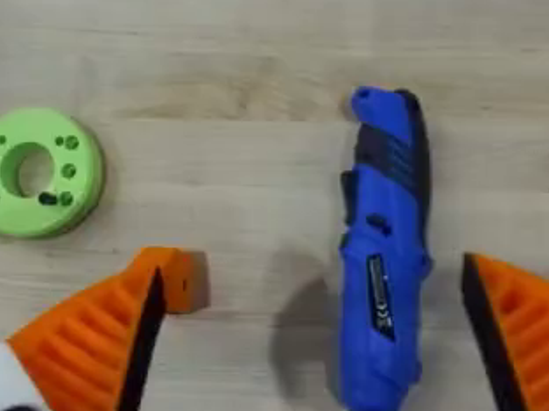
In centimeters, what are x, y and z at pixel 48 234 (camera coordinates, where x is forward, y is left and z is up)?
(43.4, 15.0, -2.0)

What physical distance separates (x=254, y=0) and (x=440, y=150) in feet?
0.547

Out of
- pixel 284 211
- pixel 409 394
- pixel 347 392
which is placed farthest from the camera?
pixel 284 211

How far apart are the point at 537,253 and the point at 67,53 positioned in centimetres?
34.8

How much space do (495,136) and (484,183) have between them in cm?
3.3

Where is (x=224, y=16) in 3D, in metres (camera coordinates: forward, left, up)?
(0.457, 0.034, 0.132)

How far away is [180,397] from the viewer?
1.360 ft

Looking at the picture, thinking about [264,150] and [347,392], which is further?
[264,150]

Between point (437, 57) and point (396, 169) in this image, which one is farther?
point (437, 57)

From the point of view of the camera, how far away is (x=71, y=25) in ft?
1.542

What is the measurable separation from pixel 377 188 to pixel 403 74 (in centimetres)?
9.6

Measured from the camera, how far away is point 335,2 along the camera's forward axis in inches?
17.66

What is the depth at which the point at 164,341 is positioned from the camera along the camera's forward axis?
1.384 ft

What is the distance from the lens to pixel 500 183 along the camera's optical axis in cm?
41.3

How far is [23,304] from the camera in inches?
17.27

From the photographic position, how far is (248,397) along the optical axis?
1.342ft

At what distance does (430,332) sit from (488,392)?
0.051 meters

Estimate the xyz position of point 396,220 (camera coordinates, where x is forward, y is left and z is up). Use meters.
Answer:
(0.377, -0.072, -0.009)

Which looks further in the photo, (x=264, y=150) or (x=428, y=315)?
(x=264, y=150)

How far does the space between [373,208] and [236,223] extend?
0.320ft

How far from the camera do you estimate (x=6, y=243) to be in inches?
17.62

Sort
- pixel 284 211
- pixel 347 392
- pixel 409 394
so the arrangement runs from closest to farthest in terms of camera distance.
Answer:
1. pixel 347 392
2. pixel 409 394
3. pixel 284 211

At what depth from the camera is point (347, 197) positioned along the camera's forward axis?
1.306ft
